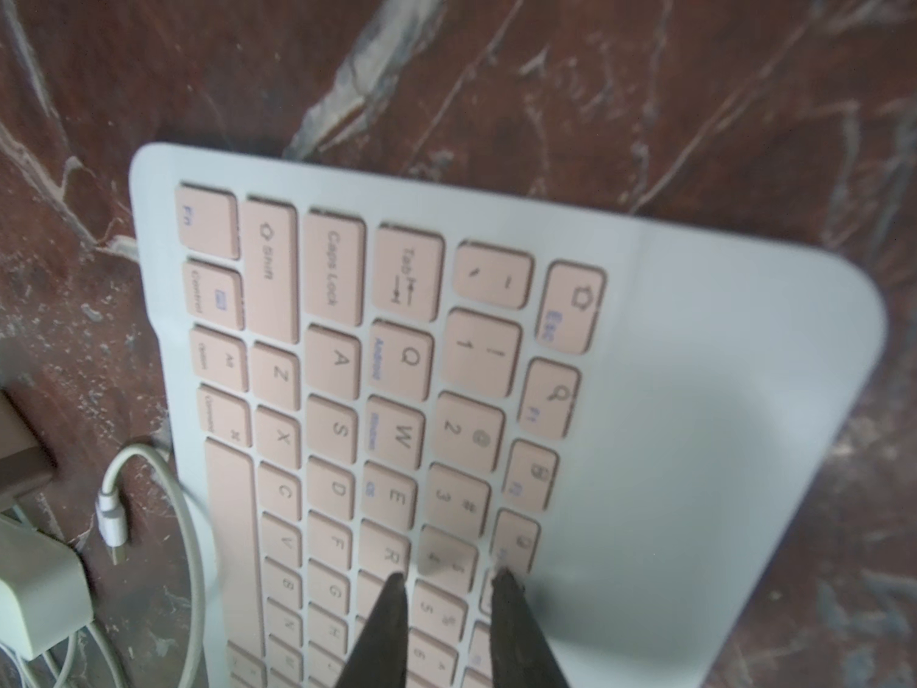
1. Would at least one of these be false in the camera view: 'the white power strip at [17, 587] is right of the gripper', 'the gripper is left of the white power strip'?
Yes
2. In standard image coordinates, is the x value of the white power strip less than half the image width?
Yes
